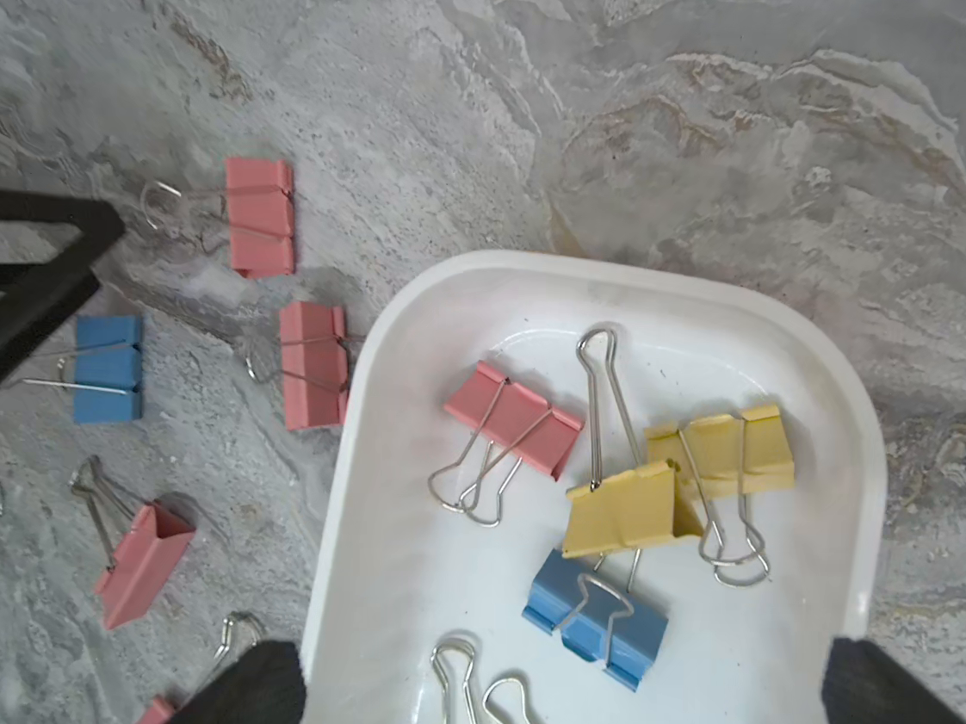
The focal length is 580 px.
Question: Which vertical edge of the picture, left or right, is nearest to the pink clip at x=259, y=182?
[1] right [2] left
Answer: [2] left

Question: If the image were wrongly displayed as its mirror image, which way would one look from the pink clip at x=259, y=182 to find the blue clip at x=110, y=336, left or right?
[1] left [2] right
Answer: [2] right

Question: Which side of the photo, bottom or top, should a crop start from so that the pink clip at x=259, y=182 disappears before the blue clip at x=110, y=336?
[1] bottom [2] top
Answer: [2] top

